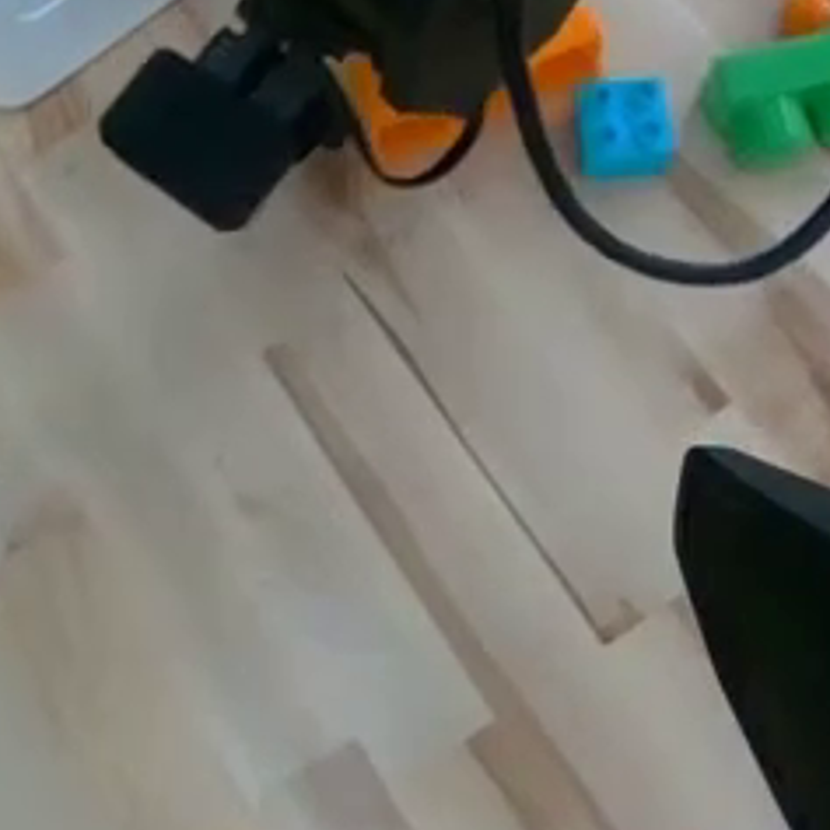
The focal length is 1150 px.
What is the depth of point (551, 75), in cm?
44.0
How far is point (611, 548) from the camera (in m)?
0.394
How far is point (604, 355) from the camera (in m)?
0.416
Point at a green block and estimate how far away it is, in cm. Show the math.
Location: (786, 99)
Edges: (770, 47), (796, 160)
Apparent size = √((796 - 770)² + (160 - 47)²) = 116 px
True size ≈ 4.2 cm
Distance = focal length · true size / apparent size = 1150 · 4.2 / 116 = 41.6 cm
